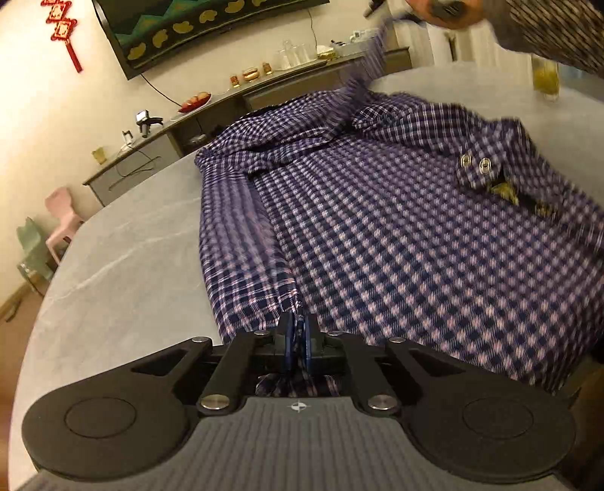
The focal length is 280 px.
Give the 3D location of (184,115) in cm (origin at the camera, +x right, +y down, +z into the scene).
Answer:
(-73.8, -91.4, 157.8)

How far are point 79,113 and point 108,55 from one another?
0.457 m

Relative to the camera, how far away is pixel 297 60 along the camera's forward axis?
1.634m

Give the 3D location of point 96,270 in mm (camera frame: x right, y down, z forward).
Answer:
(-332, 24, 385)

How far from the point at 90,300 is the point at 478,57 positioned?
2.625 metres

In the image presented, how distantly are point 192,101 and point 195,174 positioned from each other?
56.55 inches

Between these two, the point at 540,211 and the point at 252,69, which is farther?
the point at 252,69

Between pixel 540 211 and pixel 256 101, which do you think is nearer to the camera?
pixel 540 211

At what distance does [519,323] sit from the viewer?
0.134 m

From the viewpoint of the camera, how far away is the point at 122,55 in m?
1.215

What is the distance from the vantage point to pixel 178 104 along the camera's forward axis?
5.416 feet

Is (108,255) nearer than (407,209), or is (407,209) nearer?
(407,209)

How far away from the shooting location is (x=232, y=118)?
1714 mm

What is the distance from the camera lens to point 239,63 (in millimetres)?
1616

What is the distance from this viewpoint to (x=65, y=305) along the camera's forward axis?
13.72 inches

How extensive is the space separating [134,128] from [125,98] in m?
0.238

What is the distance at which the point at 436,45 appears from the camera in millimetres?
1516
